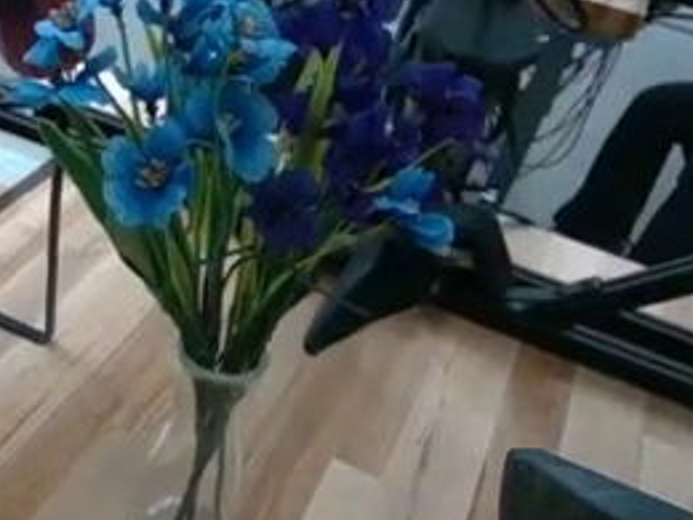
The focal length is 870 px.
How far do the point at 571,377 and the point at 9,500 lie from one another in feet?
1.451

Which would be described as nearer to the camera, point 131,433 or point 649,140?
point 131,433

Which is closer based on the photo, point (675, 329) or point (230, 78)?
point (230, 78)

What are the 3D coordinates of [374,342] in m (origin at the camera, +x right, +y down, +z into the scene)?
(0.018, 0.064, 0.680)

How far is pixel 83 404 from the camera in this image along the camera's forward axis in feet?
1.761

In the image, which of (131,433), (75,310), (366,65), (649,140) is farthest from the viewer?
(649,140)

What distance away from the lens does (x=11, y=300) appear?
598mm

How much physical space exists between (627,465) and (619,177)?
77.96 inches

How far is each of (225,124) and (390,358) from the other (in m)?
0.402

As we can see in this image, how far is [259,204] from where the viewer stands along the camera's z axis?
1.061 ft

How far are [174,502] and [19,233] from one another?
11.52 inches

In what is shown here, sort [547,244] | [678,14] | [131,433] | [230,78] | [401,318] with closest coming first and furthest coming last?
[230,78], [131,433], [401,318], [547,244], [678,14]

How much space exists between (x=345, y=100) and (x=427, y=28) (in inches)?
8.22

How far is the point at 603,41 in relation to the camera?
169.5 centimetres

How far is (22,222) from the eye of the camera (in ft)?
2.232

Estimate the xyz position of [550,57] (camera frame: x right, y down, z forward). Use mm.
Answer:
(365, -375, 1788)

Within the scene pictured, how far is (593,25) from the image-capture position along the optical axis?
1676mm

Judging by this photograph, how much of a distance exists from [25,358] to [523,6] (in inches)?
14.86

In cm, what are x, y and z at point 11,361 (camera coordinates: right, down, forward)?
(-22.4, 6.7, 54.9)

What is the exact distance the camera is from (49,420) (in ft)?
1.695

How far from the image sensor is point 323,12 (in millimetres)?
316

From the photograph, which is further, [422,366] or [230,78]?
[422,366]

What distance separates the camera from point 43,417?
1.698ft
